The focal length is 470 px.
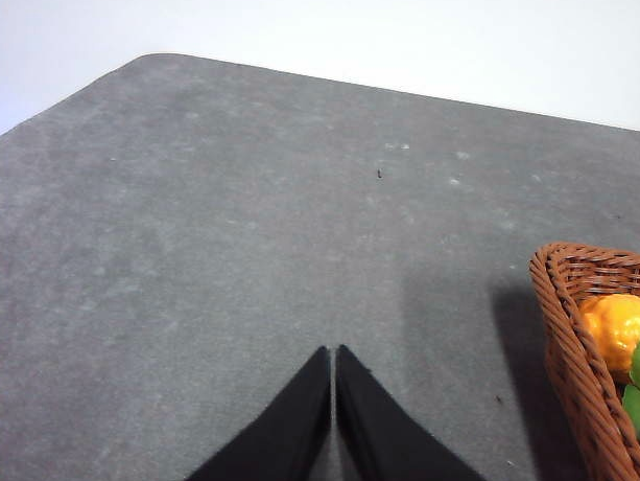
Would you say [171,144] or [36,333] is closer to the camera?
[36,333]

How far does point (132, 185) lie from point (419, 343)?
26.9cm

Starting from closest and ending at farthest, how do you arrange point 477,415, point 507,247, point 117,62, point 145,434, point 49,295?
point 145,434 < point 477,415 < point 49,295 < point 507,247 < point 117,62

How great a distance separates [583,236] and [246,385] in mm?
336

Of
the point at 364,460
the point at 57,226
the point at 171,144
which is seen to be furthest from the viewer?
the point at 171,144

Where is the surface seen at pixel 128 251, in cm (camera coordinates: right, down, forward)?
(-13.2, 0.8, 33.4)

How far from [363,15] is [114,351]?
575 millimetres

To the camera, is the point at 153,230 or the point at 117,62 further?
the point at 117,62

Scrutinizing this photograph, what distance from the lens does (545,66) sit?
67.2cm

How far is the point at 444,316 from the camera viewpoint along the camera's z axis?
31.8cm

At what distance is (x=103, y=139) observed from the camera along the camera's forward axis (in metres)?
0.467

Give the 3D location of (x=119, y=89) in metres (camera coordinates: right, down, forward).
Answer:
(-0.238, -0.180, 0.579)

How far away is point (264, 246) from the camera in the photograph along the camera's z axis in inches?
14.10

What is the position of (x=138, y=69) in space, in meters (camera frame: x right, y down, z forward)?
(-0.243, -0.229, 0.650)

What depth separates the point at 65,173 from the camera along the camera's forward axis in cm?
40.7

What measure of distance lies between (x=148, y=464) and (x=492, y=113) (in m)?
0.642

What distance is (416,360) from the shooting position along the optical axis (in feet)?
0.929

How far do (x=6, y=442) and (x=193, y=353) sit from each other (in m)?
0.090

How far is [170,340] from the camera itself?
27.4 cm

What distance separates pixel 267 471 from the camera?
7.3 centimetres

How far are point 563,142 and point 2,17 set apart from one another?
83.1 centimetres

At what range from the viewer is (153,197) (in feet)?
1.290

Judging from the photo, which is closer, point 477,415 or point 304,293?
point 477,415
